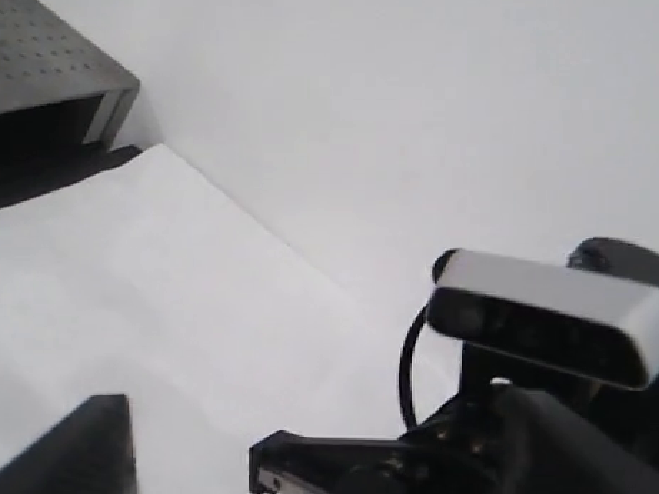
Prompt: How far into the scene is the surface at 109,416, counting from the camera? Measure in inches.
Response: 4.1

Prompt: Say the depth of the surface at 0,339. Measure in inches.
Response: 19.0

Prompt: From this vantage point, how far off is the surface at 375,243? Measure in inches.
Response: 30.6

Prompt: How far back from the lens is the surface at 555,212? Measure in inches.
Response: 27.6

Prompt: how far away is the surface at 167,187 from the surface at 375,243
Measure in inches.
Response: 9.3

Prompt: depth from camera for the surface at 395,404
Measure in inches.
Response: 27.7

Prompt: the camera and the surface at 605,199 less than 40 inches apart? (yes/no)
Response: Yes.

